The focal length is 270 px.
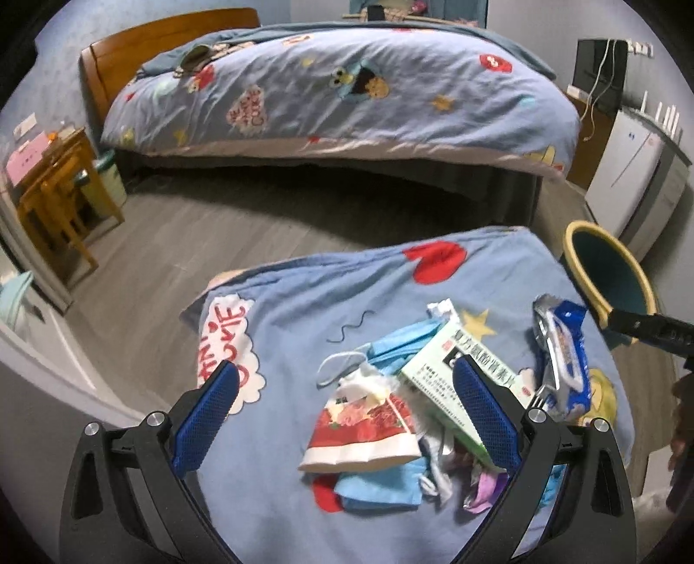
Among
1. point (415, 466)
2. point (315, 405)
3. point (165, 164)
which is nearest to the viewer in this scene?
point (415, 466)

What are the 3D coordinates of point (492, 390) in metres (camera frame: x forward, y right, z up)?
(0.079, 0.051, -0.037)

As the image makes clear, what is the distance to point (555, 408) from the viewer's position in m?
0.176

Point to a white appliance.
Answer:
(629,178)

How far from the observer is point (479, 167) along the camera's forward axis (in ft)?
1.655

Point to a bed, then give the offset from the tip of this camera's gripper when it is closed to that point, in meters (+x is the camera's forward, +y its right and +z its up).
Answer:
[347, 95], offset (0.379, 0.000, 0.481)

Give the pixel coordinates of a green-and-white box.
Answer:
(446, 373)

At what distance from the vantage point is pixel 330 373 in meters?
0.250

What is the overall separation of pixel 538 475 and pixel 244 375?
0.257 meters

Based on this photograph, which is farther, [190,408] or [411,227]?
[411,227]

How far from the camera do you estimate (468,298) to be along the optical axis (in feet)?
0.995

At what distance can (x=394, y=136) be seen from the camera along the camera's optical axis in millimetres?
503

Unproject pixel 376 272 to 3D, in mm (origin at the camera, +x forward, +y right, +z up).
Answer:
(312, 34, 17)

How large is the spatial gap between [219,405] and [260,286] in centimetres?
23.0

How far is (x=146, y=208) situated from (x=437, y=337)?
1221 mm

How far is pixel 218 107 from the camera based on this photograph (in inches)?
24.66

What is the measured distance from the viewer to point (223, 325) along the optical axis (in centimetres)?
28.1

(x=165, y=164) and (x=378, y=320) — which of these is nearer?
(x=378, y=320)

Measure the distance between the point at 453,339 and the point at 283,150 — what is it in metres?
0.660

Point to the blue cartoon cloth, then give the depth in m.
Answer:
[303, 303], 0.292 m

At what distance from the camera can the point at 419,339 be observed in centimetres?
24.5

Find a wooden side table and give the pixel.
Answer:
[56,195]

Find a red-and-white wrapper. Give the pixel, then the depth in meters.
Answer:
(364, 429), 0.179 meters
